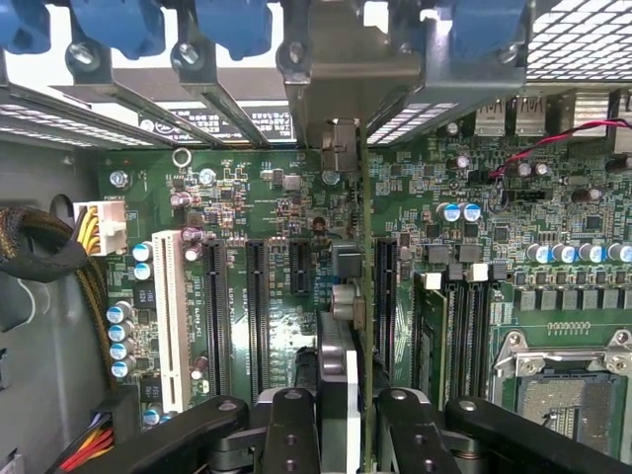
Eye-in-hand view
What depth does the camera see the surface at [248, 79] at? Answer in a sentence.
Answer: That's 3.2in.
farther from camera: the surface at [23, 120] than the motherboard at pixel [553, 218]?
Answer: no
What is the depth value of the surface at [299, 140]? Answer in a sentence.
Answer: The depth is 6.6in.
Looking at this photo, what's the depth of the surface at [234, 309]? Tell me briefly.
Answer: Estimated at 7.5in.
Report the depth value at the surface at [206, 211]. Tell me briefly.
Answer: 7.3in or so.
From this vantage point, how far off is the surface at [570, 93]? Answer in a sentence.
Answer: It's 6.1in away.
